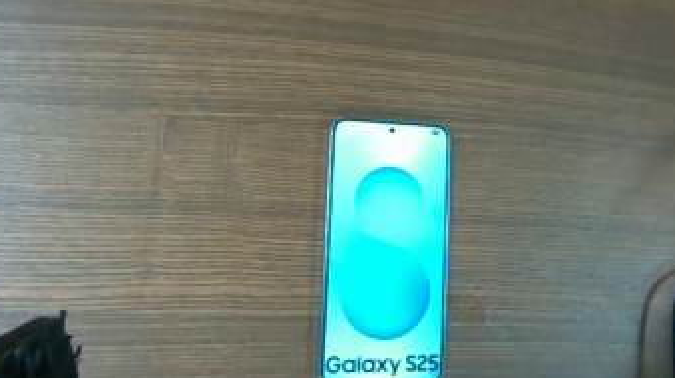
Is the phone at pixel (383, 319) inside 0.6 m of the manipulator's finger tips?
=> yes
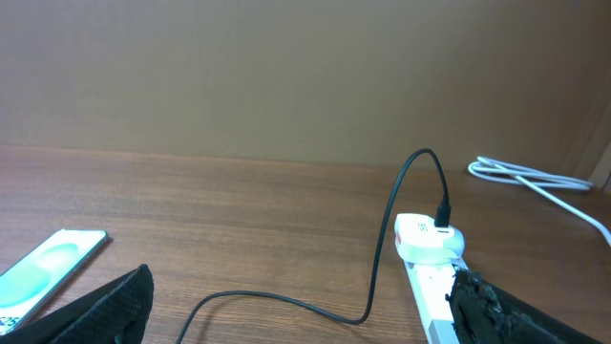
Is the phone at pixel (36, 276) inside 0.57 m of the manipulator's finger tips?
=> yes
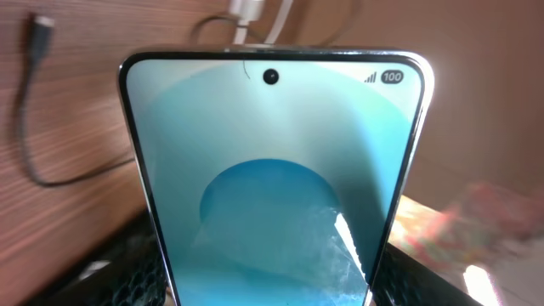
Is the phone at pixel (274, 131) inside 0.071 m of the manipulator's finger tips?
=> yes
